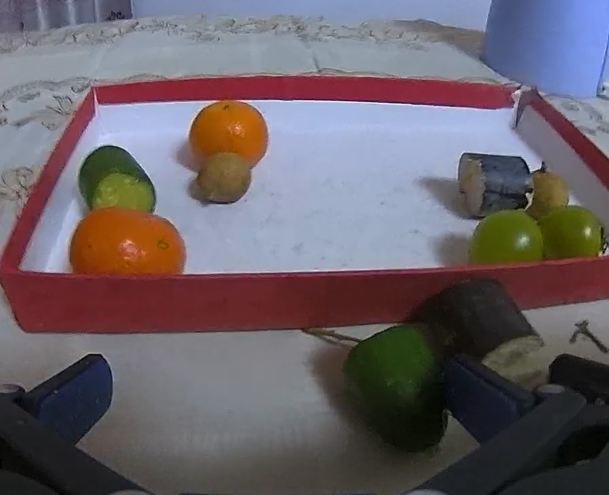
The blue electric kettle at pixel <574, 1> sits 42.2 cm from the camera.
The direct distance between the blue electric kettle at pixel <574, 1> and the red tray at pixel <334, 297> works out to 45.0 cm.
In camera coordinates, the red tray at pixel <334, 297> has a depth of 18.4 cm.
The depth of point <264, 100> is 32.6 cm.
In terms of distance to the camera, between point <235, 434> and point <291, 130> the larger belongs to point <291, 130>.
